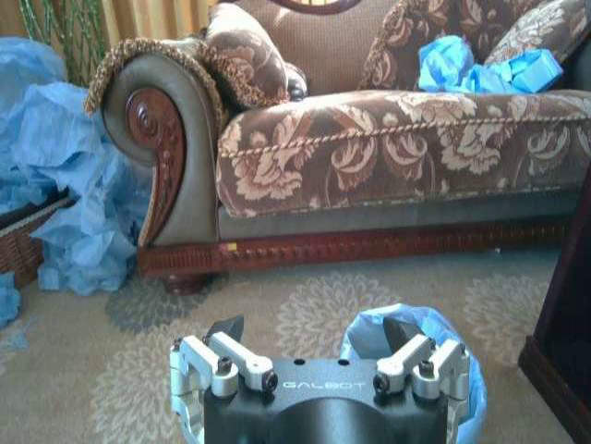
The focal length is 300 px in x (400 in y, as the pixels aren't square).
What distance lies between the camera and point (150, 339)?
3.010ft

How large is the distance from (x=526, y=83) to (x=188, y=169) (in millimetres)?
1171

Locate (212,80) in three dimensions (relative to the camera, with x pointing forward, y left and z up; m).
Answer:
(0.891, 0.258, 0.320)

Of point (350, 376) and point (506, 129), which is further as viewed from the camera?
point (506, 129)

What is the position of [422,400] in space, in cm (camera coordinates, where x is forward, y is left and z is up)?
(12.1, -5.0, -5.3)

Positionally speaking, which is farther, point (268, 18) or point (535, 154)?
point (268, 18)

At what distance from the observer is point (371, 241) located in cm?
103.3

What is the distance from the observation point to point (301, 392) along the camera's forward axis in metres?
0.12

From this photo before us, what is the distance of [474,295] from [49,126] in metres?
1.63

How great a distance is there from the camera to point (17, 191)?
1093mm

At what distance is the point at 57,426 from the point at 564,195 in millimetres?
1615

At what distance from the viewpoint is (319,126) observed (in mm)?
861

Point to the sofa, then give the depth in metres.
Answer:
[369,156], 0.868 metres

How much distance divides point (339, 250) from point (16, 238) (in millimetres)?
1149

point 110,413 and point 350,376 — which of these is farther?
point 110,413

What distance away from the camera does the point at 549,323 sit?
74.3cm

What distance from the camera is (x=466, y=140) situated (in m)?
0.88

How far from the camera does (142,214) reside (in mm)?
1225
